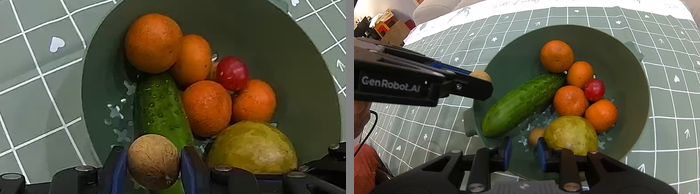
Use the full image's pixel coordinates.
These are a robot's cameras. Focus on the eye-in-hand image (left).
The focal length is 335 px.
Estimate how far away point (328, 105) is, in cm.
23.9
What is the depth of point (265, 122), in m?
0.25
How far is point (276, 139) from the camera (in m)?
0.23
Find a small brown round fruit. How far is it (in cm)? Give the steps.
Location: (152, 162)
Endpoints: (153, 134), (153, 190)
Span in pixels = 190 - 134 = 56 px
Physical span ~ 2.6 cm
Depth = focal length * physical span / span in pixels = 335 * 2.6 / 56 = 15.6 cm
